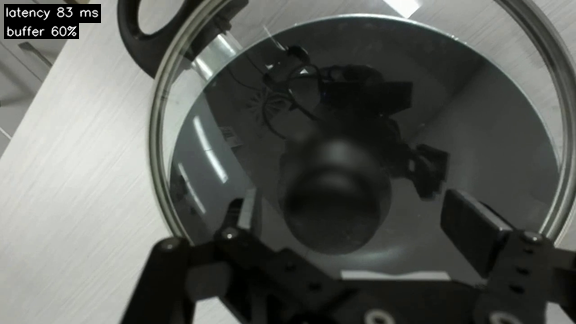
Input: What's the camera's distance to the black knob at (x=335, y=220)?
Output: 16.0 centimeters
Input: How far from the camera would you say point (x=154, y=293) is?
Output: 8.7 centimeters
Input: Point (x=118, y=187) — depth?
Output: 37.9 centimeters
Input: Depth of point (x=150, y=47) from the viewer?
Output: 20.0 centimeters
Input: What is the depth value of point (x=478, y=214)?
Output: 13.3 centimeters
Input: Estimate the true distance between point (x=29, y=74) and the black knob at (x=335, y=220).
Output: 96.6 centimeters
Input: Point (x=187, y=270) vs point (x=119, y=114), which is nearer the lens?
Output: point (x=187, y=270)
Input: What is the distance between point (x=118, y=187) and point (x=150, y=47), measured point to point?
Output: 23.2 centimeters
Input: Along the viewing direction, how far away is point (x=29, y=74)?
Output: 81.7 centimeters
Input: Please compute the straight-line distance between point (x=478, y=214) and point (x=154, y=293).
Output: 12.1 centimeters
